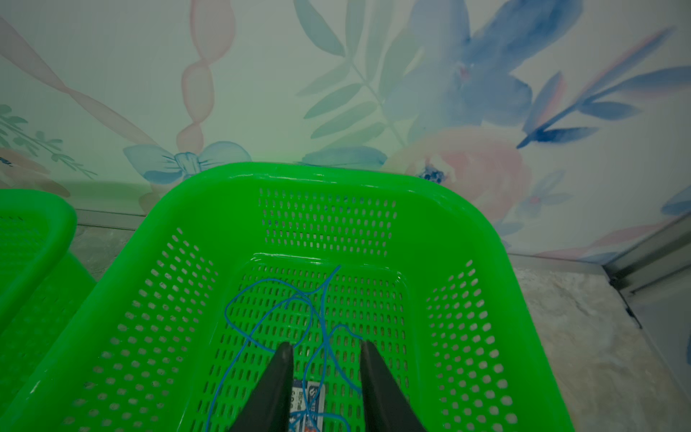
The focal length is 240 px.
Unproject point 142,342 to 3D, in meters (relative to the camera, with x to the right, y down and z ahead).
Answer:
(-0.130, 0.082, 0.168)

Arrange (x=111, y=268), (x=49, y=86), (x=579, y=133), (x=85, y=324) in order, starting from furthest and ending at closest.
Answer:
(x=49, y=86), (x=579, y=133), (x=111, y=268), (x=85, y=324)

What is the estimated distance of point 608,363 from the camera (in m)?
0.22

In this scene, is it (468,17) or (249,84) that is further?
(249,84)

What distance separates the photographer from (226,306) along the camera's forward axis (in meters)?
0.23

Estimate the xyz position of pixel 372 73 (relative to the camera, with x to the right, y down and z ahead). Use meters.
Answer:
(0.032, -0.101, 0.183)

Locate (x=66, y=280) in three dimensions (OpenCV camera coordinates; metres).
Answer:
(-0.217, 0.050, 0.199)

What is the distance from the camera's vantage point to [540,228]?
0.920ft

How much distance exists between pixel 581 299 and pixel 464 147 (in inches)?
8.15

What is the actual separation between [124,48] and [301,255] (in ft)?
0.74

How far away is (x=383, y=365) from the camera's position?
77 millimetres

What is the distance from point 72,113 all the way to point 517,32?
38.5 cm

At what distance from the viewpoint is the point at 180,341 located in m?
0.20

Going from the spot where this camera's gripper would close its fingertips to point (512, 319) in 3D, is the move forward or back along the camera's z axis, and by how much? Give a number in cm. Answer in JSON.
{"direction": "forward", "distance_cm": 5.6}

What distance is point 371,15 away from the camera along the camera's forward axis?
0.519ft

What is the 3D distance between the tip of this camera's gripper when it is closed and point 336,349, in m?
0.14

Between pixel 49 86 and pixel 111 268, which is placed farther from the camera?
pixel 49 86

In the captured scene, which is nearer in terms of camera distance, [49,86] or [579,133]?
[579,133]

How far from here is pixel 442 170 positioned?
240 mm

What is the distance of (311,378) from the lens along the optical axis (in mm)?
204

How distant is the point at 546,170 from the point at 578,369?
0.559 ft

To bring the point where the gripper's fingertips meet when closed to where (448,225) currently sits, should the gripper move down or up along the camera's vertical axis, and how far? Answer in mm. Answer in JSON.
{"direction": "up", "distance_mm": 43}

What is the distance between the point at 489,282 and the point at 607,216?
0.21 meters

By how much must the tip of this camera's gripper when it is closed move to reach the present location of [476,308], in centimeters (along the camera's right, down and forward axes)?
(10.5, 1.2, 7.9)

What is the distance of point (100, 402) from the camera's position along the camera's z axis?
0.465 ft

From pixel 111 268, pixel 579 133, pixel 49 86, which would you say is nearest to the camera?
pixel 111 268

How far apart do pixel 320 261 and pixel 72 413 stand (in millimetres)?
197
